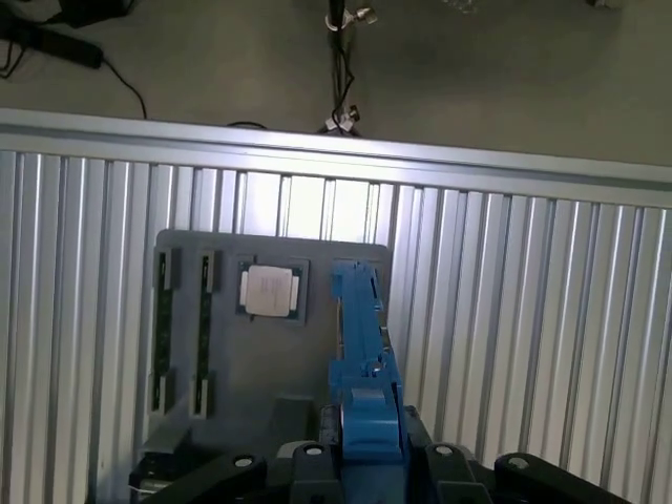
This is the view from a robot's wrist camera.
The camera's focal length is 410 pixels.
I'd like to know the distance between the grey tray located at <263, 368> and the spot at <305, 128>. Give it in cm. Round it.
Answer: Around 95 centimetres, point to point.
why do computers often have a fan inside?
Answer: the fan moves air through to keep the parts from overheating.
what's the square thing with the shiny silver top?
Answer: it looks like a computer processor chip.
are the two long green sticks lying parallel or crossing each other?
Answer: they're lying parallel to each other.
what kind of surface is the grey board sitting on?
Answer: a grooved metal tabletop
